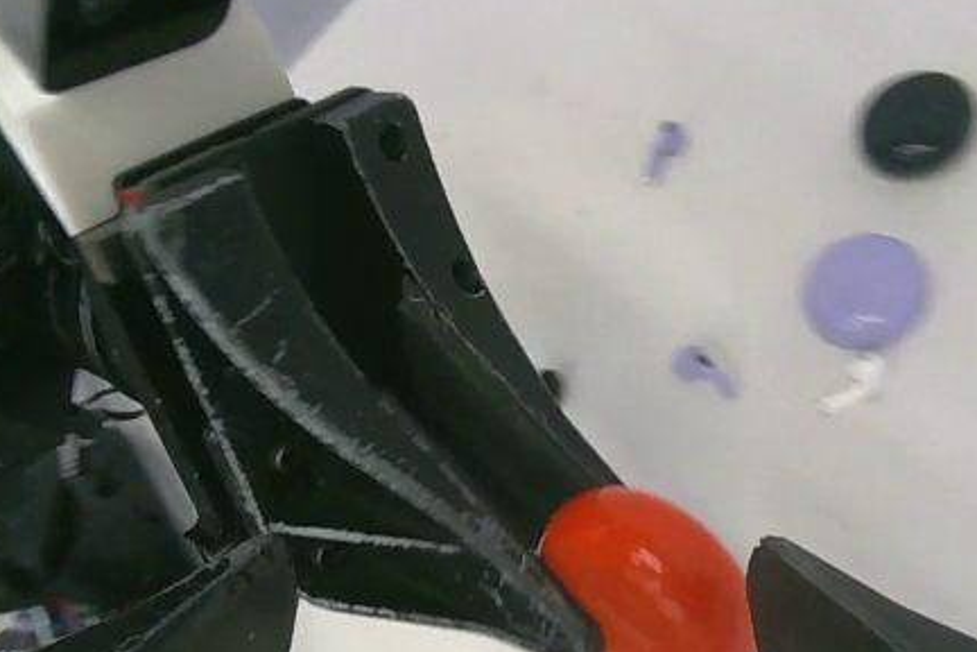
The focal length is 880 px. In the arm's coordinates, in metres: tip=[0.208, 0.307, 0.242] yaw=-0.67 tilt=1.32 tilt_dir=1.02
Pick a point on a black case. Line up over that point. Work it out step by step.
Black case: at (917, 123)
Where the gripper would land: (587, 596)
Offset right in the image ≈ 0.091 m
Offset up in the image ≈ 0.235 m
Image right, in the arm's axes = (cos(yaw), sin(yaw)) = (cos(-0.67), sin(-0.67)) = (0.784, -0.621)
Image up, in the arm's axes = (-sin(yaw), cos(yaw)) = (0.621, 0.784)
Move = offset right × image right + offset up × image up = 0.091 × (0.784, -0.621) + 0.235 × (0.621, 0.784) = (0.217, 0.128) m
Goal = tip + move = (0.208, 0.307) + (0.217, 0.128) = (0.425, 0.435) m
Distance to move = √(0.217² + 0.128²) = 0.252 m
Lined up before moving (within 0.02 m)? 0.252 ≥ 0.02, so no
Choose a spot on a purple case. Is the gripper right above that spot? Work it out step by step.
Purple case: at (869, 290)
Where the gripper would land: (587, 596)
Offset right in the image ≈ 0.059 m
Offset up in the image ≈ 0.160 m
Image right, in the arm's axes = (cos(yaw), sin(yaw)) = (cos(-0.67), sin(-0.67)) = (0.784, -0.621)
Image up, in the arm's axes = (-sin(yaw), cos(yaw)) = (0.621, 0.784)
Move = offset right × image right + offset up × image up = 0.059 × (0.784, -0.621) + 0.160 × (0.621, 0.784) = (0.146, 0.089) m
Goal = tip + move = (0.208, 0.307) + (0.146, 0.089) = (0.354, 0.396) m
Distance to move = √(0.146² + 0.089²) = 0.171 m
Lined up (within 0.02 m)? 0.171 ≥ 0.02, so no
